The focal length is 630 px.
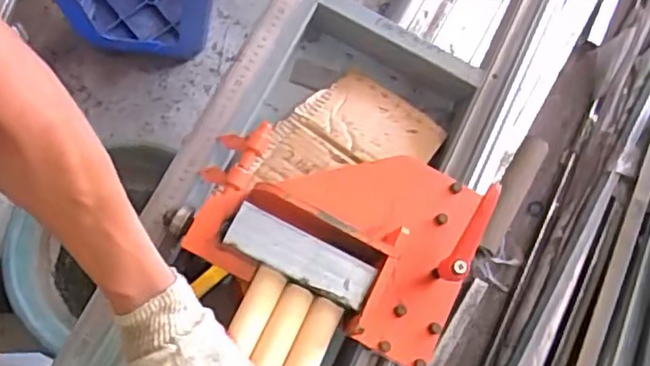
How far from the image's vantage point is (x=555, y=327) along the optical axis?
125.0 centimetres

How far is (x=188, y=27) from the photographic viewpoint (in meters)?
1.321

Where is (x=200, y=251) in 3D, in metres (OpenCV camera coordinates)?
(-0.110, 0.060, 0.551)

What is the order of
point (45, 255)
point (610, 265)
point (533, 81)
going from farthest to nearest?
point (533, 81)
point (610, 265)
point (45, 255)

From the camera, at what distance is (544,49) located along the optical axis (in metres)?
1.452

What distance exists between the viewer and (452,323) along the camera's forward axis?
48.69 inches

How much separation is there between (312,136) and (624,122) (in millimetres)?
975

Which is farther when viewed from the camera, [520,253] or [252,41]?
[520,253]

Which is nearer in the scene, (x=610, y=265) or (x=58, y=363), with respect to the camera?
(x=58, y=363)

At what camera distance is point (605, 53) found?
1.468m

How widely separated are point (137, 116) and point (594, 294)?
0.985 m

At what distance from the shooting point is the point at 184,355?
0.477 metres

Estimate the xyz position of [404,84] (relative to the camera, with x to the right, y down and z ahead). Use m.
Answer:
(0.095, -0.118, 0.759)

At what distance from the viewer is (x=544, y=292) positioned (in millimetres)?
1281

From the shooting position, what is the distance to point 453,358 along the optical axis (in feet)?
4.129

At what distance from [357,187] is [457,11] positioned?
99.6cm

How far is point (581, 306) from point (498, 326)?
16.4 cm

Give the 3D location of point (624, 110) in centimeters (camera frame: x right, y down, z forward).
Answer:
(64.9, -15.6, 140.6)

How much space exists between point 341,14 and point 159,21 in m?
0.738

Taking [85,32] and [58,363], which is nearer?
[58,363]

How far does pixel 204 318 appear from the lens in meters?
0.500

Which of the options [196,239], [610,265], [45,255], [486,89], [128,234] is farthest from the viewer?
[610,265]

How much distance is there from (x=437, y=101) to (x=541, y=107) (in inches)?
31.69
